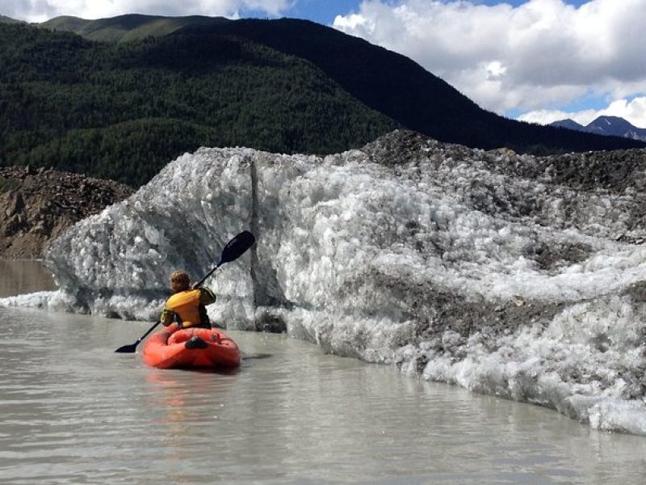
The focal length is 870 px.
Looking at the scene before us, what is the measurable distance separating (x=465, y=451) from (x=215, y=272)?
859 centimetres

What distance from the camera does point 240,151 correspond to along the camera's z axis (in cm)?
1373

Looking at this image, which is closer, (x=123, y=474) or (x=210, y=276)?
(x=123, y=474)

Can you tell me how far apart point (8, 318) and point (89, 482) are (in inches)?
456

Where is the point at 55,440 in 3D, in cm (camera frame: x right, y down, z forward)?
(-197, 146, 640)

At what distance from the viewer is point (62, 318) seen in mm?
15953

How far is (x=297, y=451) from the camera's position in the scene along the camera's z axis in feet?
19.8

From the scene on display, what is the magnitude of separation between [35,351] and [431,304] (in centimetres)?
547

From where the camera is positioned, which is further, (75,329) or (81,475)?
(75,329)

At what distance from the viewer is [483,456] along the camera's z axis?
19.4 ft

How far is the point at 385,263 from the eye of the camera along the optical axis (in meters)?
10.5

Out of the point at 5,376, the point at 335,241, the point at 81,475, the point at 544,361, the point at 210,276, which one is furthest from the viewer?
the point at 210,276

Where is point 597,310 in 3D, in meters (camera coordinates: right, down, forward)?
(2.47, 0.61, 7.80)

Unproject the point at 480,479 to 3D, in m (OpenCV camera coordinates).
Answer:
(0.98, 1.47, 5.39)

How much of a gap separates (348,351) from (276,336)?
2570mm

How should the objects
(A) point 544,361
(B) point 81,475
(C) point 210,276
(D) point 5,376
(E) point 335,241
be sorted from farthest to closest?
(C) point 210,276
(E) point 335,241
(D) point 5,376
(A) point 544,361
(B) point 81,475

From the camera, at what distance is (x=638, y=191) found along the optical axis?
1259 centimetres

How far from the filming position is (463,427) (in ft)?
22.3

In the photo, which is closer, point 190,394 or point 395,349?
point 190,394

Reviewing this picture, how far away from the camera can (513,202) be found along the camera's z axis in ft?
40.9

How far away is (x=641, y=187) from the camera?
41.5 ft

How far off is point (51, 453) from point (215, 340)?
414cm

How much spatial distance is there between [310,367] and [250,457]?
4.26 meters
